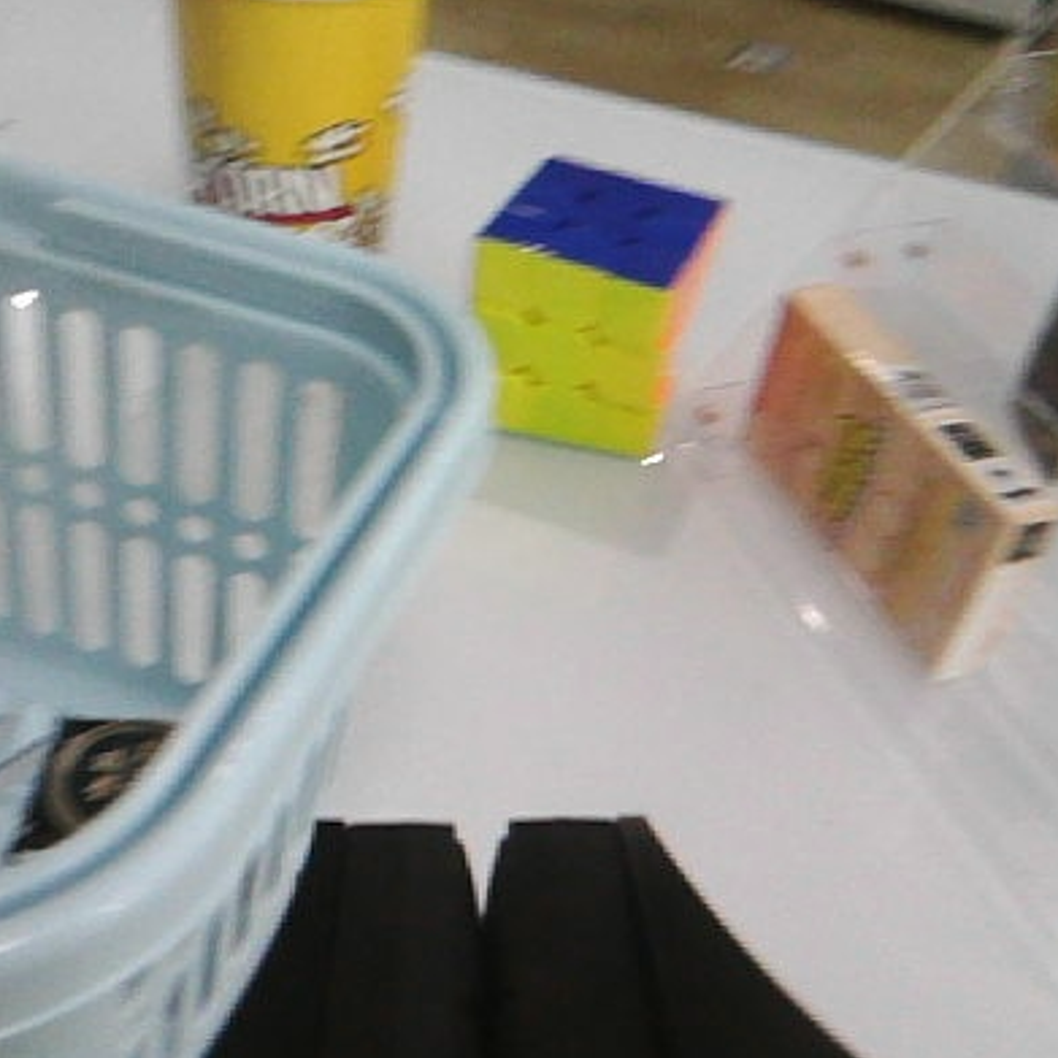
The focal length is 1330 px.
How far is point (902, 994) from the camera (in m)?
0.417
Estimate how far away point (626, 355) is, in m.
0.568
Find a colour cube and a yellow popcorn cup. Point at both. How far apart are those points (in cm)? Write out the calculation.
Colour cube: at (593, 255), depth ~ 55.4 cm
Yellow popcorn cup: at (299, 36), depth ~ 52.4 cm
Difference in the image plane ~ 14.2 cm
Depth difference = 55.4 - 52.4 = 3.0 cm
Distance = sqrt(difference in the image plane**2 + depth difference**2) = sqrt(14.2**2 + 3.0**2) = 14.5 cm
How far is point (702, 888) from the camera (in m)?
0.440
